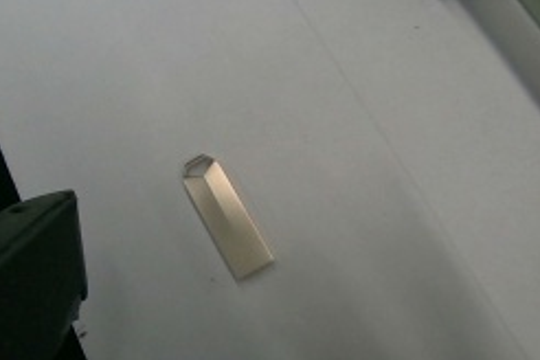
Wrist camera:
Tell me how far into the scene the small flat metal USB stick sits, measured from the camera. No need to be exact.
Roughly 0.14 metres from the viewpoint.
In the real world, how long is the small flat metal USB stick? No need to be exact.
It's 0.04 metres long.
